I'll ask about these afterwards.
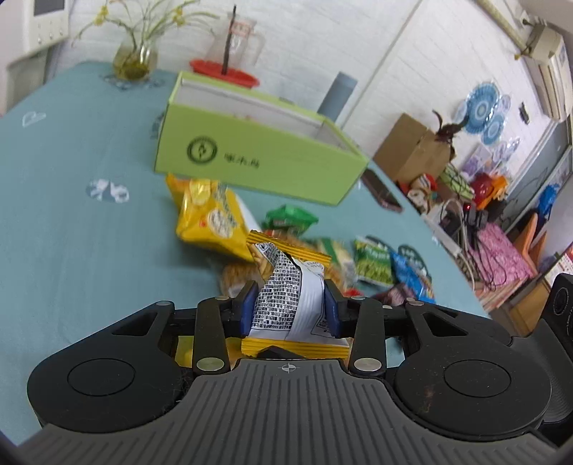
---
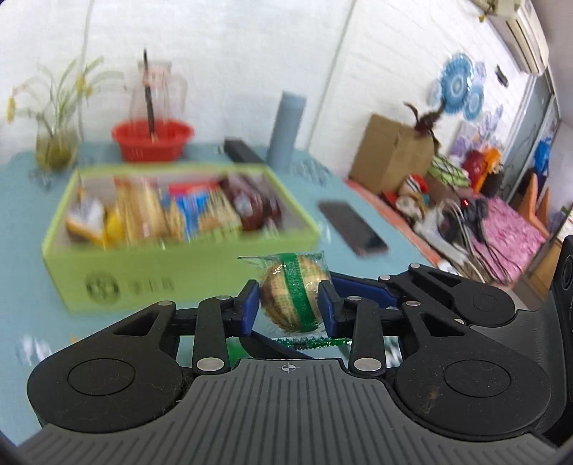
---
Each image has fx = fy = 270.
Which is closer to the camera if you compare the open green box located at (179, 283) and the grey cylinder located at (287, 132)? open green box
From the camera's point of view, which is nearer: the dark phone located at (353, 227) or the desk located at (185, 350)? desk
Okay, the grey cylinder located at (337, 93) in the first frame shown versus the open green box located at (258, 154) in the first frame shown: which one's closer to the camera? open green box
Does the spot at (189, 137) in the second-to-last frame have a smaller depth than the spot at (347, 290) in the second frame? no
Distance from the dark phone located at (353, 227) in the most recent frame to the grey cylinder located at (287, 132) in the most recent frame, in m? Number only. 0.266
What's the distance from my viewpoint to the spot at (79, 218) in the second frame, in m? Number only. 0.224
